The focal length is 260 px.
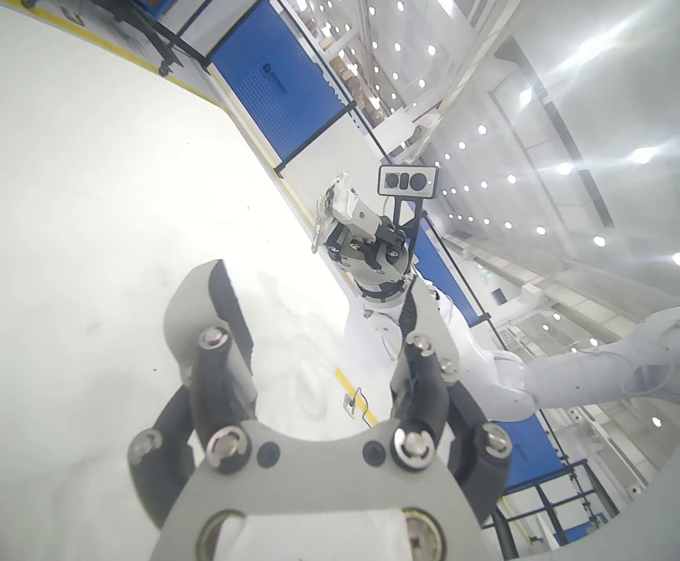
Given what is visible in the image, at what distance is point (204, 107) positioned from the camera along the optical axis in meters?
0.525

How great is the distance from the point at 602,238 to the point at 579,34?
308.9 centimetres

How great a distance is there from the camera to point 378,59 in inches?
227.30

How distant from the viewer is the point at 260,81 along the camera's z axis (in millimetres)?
2819

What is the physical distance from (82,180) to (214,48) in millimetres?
3811

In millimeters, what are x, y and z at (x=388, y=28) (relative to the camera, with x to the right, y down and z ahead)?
(1218, -5231, 4957)

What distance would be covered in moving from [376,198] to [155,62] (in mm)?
2391

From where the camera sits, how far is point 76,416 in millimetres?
132

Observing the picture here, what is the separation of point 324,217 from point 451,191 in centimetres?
792.2

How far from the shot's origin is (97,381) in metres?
0.149

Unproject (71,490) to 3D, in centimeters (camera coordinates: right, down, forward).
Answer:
(-13.3, 10.7, 11.3)

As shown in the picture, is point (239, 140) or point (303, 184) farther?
point (303, 184)

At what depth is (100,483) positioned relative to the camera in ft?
0.411

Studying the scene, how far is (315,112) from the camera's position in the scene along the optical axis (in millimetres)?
2849

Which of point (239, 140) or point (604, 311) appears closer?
point (239, 140)

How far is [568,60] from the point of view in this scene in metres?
2.869

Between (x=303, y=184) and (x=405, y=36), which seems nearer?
(x=303, y=184)

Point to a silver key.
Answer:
[317, 230]
